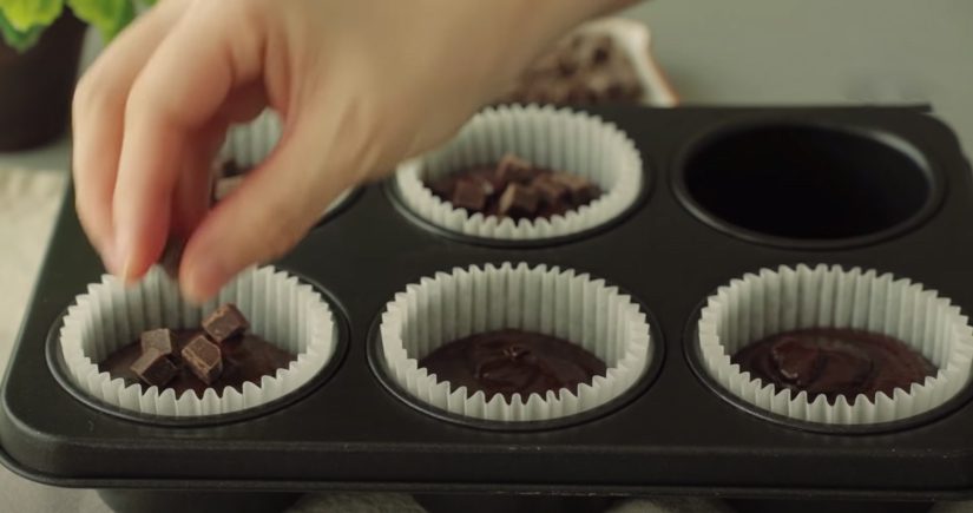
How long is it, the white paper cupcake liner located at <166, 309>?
6.8 centimetres
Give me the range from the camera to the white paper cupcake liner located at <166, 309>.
62.2 centimetres
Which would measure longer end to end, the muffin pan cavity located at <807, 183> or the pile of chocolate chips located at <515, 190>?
the muffin pan cavity
